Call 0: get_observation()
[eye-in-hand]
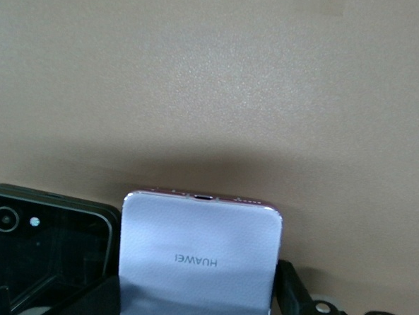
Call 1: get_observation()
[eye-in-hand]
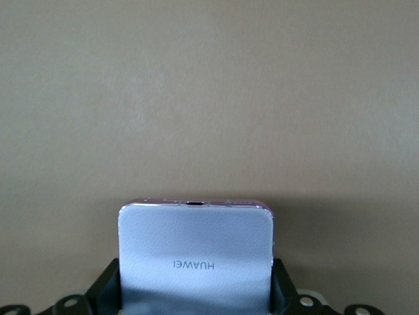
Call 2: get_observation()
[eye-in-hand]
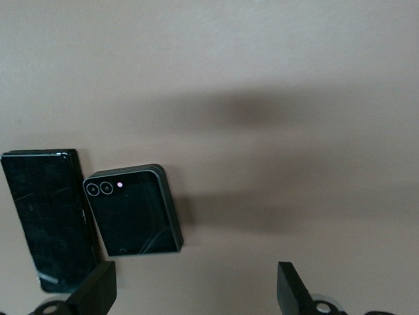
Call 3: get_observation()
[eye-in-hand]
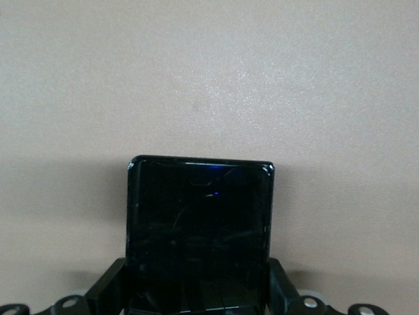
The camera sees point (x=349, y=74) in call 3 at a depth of 14 cm.
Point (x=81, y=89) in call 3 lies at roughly 14 cm from the camera.
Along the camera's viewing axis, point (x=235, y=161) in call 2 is 22 cm out.
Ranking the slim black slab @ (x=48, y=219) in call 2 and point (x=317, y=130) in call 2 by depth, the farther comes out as the slim black slab @ (x=48, y=219) in call 2.
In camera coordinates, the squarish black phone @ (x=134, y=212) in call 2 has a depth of 24 cm.
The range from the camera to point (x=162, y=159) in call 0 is 14 cm.
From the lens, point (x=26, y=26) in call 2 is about 22 cm away.
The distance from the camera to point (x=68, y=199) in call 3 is 14 cm.
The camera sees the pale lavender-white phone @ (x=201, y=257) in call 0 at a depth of 12 cm.
